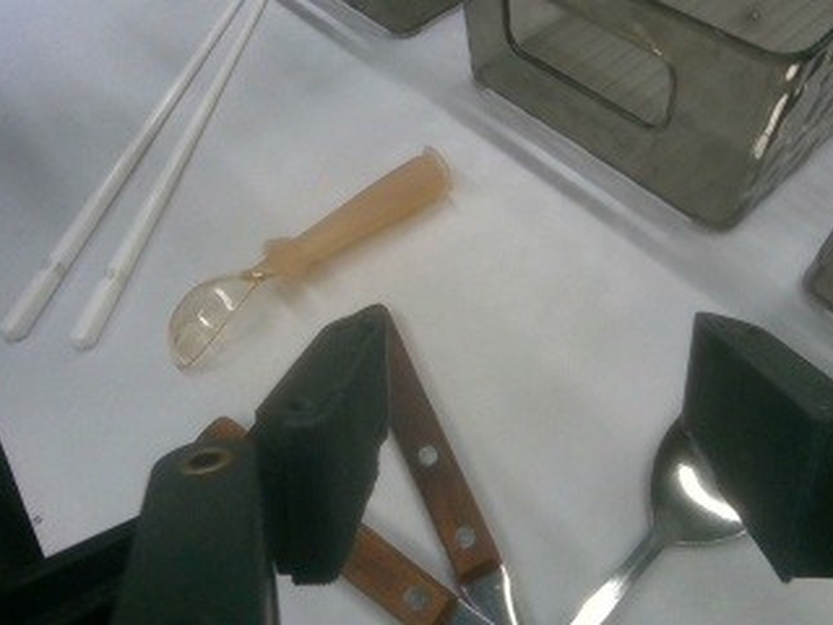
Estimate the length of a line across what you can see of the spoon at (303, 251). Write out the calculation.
Physical span ≈ 12.6 cm
Endpoints: (170, 340), (443, 159)
Apparent span = sqrt((443 - 170)^2 + (340 - 159)^2) = 328 px
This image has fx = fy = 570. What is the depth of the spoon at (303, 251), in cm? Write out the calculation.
Distance = focal length * physical span / apparent span = 570 * 12.6 / 328 = 21.9 cm
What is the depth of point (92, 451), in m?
0.19
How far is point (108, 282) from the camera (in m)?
0.23
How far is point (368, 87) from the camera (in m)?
0.29
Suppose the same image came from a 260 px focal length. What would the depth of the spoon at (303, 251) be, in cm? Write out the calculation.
Distance = focal length * physical span / apparent span = 260 * 12.6 / 328 = 10.0 cm
